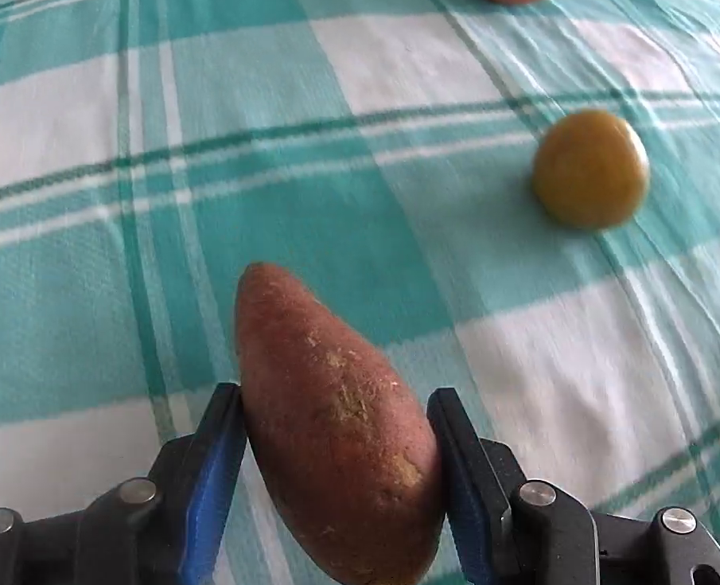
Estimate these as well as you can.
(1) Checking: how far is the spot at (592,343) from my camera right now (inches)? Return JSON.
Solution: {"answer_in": 6.6}
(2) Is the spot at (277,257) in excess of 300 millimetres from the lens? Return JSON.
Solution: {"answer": false}
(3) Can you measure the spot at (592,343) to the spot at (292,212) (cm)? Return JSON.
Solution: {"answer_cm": 12.1}
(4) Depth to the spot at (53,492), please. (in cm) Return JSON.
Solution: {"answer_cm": 12.1}
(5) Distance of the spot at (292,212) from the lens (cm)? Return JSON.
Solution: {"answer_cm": 17.5}
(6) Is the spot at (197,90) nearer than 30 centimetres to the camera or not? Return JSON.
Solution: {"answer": true}
